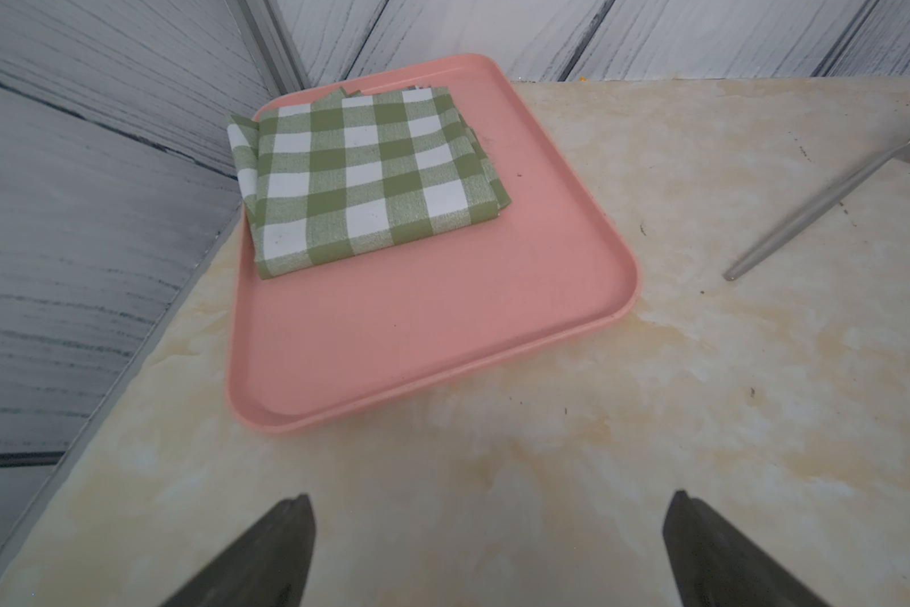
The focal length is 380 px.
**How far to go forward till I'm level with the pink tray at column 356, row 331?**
The forward distance from the fingertips along the tool axis to the pink tray at column 356, row 331 is 11.1 cm.

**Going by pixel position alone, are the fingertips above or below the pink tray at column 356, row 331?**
The fingertips appear below the pink tray at column 356, row 331 in the camera image.

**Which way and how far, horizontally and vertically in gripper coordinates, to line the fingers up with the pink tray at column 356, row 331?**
The alignment correction needed for the pink tray at column 356, row 331 in the gripper's frame is 6.3 cm to the left and 2.4 cm down.

